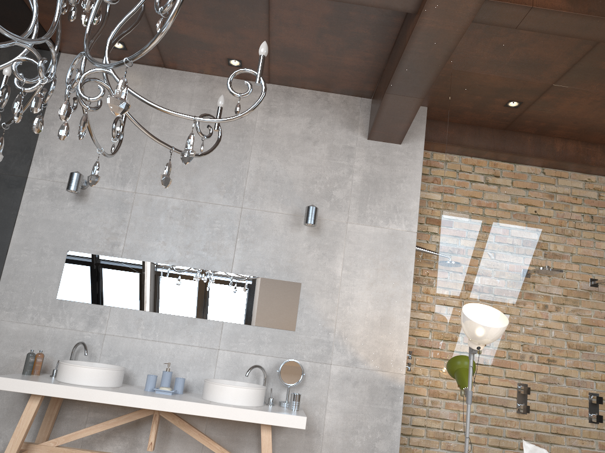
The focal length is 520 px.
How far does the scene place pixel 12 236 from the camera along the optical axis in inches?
161

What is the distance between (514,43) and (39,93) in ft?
9.89

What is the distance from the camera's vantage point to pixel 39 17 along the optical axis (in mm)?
3980

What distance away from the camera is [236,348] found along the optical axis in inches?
157

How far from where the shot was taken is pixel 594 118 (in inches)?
154

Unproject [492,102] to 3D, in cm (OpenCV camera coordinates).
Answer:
(141, -92, 390)

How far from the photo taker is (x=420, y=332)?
453cm

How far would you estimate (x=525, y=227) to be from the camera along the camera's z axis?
369 centimetres

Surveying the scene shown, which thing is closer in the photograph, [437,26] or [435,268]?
[437,26]

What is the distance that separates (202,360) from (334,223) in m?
1.48

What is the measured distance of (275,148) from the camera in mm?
4380

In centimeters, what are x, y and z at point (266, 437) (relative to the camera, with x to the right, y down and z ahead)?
(-23, 138, 342)

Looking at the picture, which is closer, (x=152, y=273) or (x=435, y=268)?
(x=152, y=273)

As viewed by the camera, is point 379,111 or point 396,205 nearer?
point 379,111

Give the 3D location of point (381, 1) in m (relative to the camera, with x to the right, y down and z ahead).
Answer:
(0.45, -1.28, 2.97)

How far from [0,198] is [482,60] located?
366cm

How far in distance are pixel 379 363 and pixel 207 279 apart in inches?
58.5

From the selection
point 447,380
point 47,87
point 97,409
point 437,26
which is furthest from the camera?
point 47,87

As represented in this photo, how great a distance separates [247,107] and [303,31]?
95cm

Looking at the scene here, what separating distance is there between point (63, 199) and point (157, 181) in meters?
0.75

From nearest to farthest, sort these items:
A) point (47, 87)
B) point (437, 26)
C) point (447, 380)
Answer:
1. point (437, 26)
2. point (447, 380)
3. point (47, 87)

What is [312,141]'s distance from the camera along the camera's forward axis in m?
4.42

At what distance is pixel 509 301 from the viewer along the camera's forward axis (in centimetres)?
356
